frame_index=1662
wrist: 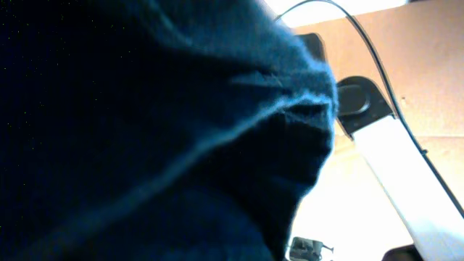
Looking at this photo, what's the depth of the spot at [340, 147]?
83.9 cm.

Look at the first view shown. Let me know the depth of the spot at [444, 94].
70.8 cm.

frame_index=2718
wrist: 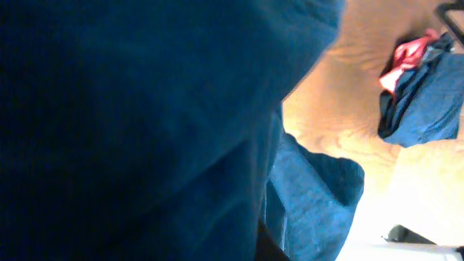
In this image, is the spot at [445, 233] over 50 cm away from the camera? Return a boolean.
True

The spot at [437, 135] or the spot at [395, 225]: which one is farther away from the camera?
The spot at [395, 225].

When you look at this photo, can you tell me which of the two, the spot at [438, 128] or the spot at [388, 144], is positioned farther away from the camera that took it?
The spot at [388, 144].

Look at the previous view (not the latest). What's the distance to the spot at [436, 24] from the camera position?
71.7 cm.

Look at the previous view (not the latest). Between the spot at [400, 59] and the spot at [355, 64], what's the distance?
13.3 cm.

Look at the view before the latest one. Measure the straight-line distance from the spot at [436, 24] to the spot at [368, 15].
19.5 cm.

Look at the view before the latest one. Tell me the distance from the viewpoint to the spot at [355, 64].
80.5 cm.

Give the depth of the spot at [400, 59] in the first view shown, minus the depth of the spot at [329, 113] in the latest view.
17.5 cm.

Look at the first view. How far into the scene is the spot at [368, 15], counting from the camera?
79.4 cm.

